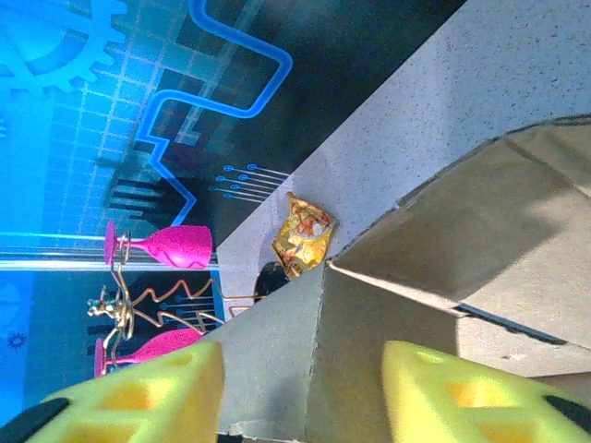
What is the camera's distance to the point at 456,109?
0.44 m

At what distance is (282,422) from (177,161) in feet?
1.95

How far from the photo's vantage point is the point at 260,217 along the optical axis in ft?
2.64

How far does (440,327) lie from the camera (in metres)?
0.11

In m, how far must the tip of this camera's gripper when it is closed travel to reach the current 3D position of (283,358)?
0.009

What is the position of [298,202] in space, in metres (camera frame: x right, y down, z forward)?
(0.003, -0.040, 0.640)

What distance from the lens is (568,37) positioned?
34.9 centimetres

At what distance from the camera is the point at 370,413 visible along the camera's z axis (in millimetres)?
85

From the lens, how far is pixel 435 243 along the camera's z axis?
94 mm

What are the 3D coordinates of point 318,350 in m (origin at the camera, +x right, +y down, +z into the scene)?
(0.005, 0.031, 0.088)

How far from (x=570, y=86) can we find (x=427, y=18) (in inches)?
7.65

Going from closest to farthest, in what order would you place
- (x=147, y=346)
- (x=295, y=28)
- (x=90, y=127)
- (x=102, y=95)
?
(x=295, y=28), (x=102, y=95), (x=90, y=127), (x=147, y=346)

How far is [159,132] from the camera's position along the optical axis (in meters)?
0.55

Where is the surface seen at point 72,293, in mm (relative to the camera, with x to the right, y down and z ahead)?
(-509, 156, 813)

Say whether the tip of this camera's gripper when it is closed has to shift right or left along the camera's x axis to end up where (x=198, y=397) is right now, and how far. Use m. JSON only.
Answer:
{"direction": "left", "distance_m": 0.022}

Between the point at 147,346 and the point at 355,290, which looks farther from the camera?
the point at 147,346

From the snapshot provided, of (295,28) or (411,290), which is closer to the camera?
(411,290)

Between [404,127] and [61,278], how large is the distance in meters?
0.79

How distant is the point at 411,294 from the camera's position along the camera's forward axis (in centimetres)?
11.1

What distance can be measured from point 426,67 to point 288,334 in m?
0.48

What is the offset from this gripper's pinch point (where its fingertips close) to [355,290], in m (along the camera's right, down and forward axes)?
(0.015, -0.016, 0.009)

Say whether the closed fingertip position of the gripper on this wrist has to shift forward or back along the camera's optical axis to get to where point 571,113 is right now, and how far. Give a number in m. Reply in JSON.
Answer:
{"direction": "forward", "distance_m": 0.247}

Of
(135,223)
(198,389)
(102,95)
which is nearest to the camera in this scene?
(198,389)

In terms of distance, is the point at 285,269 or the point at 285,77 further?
the point at 285,269

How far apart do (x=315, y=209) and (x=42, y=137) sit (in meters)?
0.42

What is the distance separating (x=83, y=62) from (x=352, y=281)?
0.46m

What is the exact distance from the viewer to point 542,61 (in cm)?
36.5
